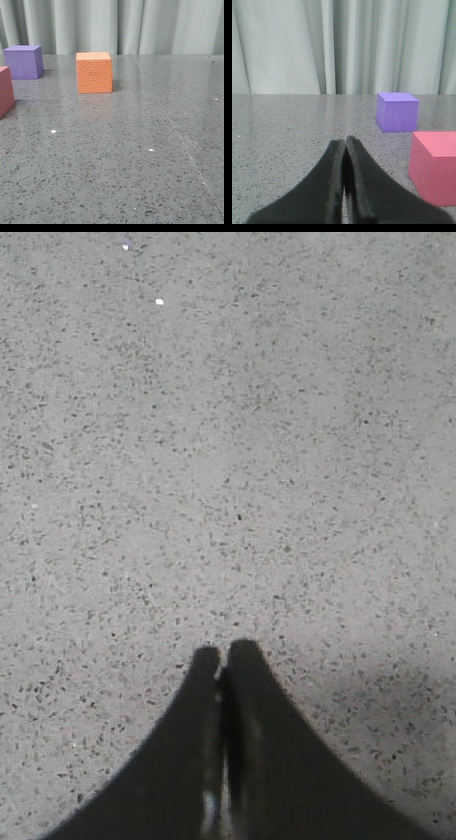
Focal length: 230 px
Q1. Does the camera see the pink-red cube at (449, 167) at a greater distance than the surface at (408, 193)? True or false?
A1. true

Q2. Does the camera see the surface at (283, 32) at a greater distance than the purple cube at (397, 111)? True or false?
A2. true

Q3. Does the camera see the surface at (408, 84) at a greater distance than the surface at (382, 141)? True or false?
A3. true

Q4. For this image, determine the depth of the surface at (238, 50). Answer in a sentence.
A4. By my estimate, the surface at (238, 50) is 0.609 metres from the camera.

Q5. How far away does the surface at (259, 40) sit from the point where this was shot? Answer in a sentence.
A5. The surface at (259, 40) sits 0.612 metres from the camera.

Q6. The surface at (297, 92): more than 0.3 metres from the lens or not? True or false?
A6. true

Q7. I need the actual distance from the surface at (297, 92) to the surface at (283, 32), not the on-screen one. Answer in a sentence.
A7. A string stretched from the surface at (297, 92) to the surface at (283, 32) would measure 0.166 metres.

